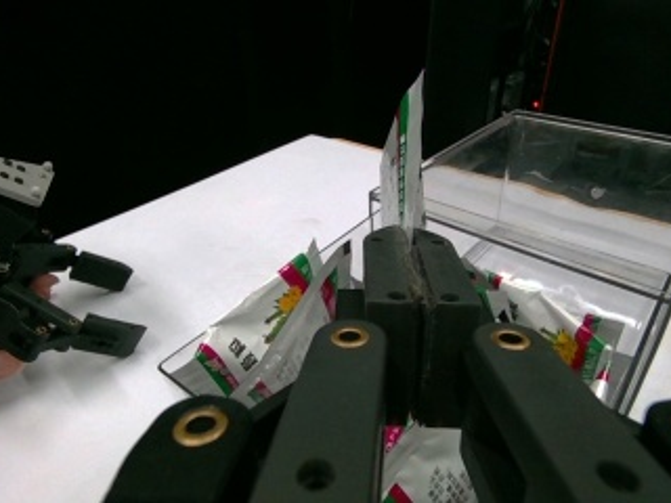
Question: What's the distance from my viewpoint to the box seen at 594,158? (in inches) No need to be exact. Write numbers in words.
Answer: Thirteen inches

Question: What's the distance from my viewpoint to point 32,225? (in inches) No need to be exact. Write numbers in words.
Answer: Eleven inches

Question: What's the distance from my viewpoint to point 418,411? (in inches) No need to be exact. Write numbers in words.
Answer: Three inches

